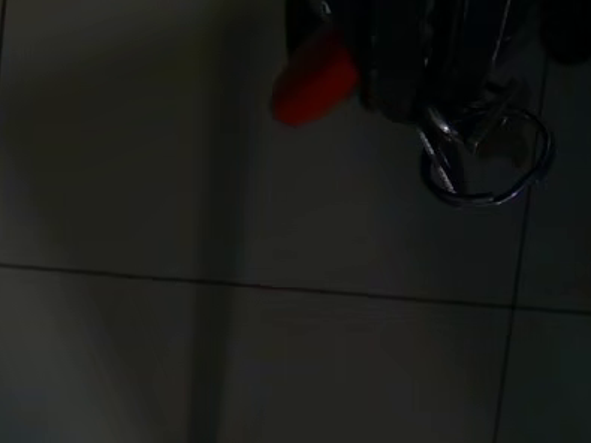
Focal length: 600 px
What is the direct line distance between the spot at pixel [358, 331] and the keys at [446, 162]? 0.63m
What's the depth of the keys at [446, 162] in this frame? 0.09m
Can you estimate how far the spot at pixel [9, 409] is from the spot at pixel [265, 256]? 0.33m
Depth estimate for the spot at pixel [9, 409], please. 0.72m
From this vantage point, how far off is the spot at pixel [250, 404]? 0.72m
